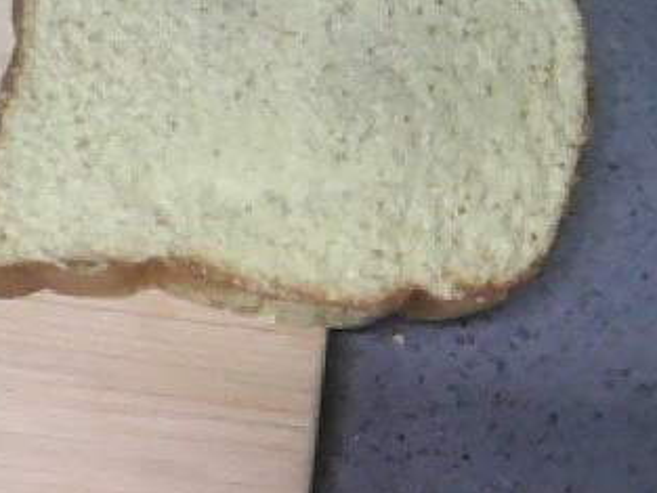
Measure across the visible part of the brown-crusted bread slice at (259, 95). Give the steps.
Actual span ≈ 13.9 cm
Opposite edges: (7, 72), (584, 125)
Span in the image = sqrt((584 - 7)^2 + (125 - 72)^2) = 579 px
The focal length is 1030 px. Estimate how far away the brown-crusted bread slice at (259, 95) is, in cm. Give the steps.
Depth = focal length * actual span / span in the image = 1030 * 13.9 / 579 = 24.7 cm
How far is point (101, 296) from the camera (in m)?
0.251
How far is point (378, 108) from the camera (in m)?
0.246
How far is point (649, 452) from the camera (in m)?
0.264
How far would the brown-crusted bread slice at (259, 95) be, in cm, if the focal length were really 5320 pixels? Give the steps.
Depth = focal length * actual span / span in the image = 5320 * 13.9 / 579 = 127.7 cm
